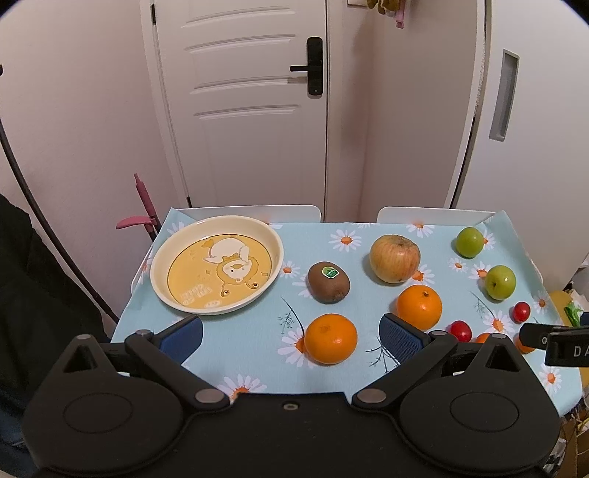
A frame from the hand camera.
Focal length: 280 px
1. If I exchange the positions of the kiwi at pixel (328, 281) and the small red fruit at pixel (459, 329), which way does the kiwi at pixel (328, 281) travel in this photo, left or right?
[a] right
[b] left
[a]
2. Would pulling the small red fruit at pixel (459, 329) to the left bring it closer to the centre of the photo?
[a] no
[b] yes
[b]
